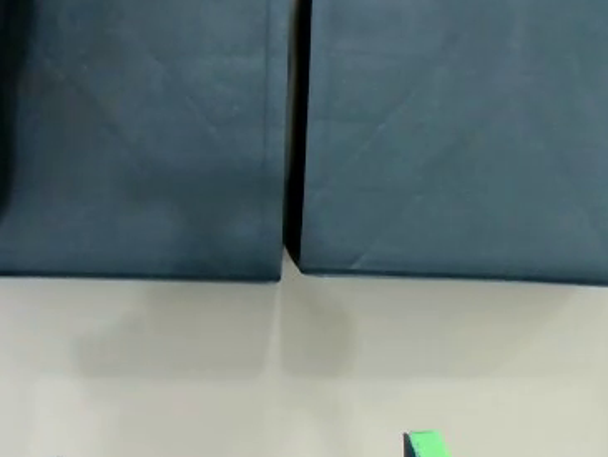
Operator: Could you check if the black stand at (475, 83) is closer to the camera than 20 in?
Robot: yes
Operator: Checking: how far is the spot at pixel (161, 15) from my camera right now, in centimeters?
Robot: Maybe 27.2 cm.
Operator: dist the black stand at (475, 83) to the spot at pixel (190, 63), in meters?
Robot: Looks like 0.141 m.
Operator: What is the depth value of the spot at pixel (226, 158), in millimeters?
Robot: The camera is 285 mm from the spot at pixel (226, 158).
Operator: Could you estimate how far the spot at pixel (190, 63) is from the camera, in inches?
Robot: That's 10.9 in.
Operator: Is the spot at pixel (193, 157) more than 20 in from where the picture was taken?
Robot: no
